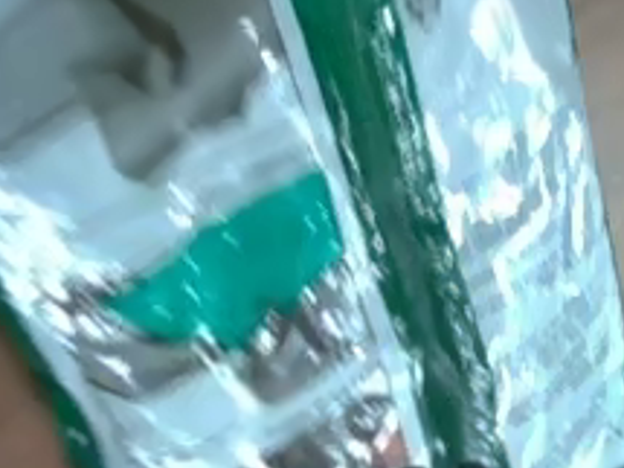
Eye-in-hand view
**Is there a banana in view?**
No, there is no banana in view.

**For this image, determine the depth of the spot at <169, 260>. Answer in centimetres.**
about 16.2 cm

**What distance separates the foil packet @ <184, 152> from the camera, in centimetres?**
about 15.7 cm

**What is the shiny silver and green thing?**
It looks like a shiny plastic or foil packet.

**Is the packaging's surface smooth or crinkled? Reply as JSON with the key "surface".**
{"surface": "crinkled"}

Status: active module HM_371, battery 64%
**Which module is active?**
The active module is HM_371.

